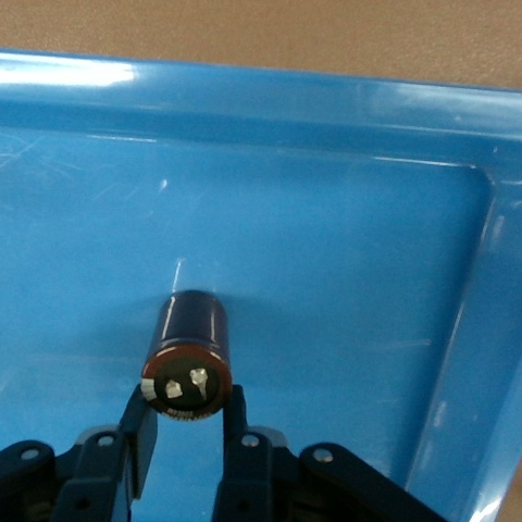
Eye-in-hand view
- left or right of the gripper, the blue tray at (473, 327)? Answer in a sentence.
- To center on the blue tray at (473, 327), the arm must translate right.
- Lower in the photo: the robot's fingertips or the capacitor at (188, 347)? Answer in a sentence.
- In the photo, the robot's fingertips appear lower than the capacitor at (188, 347).
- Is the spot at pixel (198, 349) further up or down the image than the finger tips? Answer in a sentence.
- In the image, the spot at pixel (198, 349) appears further up.
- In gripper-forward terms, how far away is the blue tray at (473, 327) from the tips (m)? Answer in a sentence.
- The axial distance from the jaws to the blue tray at (473, 327) is 0.015 m.
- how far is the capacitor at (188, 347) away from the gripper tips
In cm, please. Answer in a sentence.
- The gap from the gripper tips to the capacitor at (188, 347) is around 4.7 cm.
